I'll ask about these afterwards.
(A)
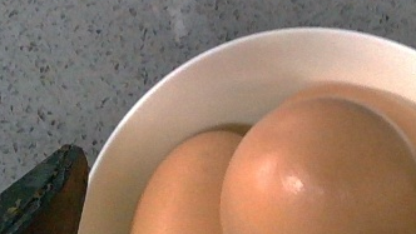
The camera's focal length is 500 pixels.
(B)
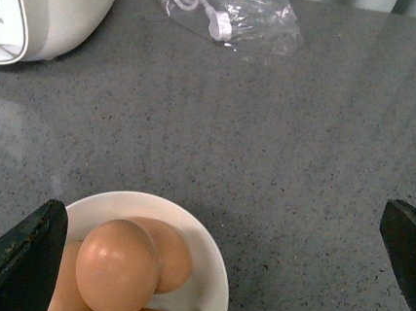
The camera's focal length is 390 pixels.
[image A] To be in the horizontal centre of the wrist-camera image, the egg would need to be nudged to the left.
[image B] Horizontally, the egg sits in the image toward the left.
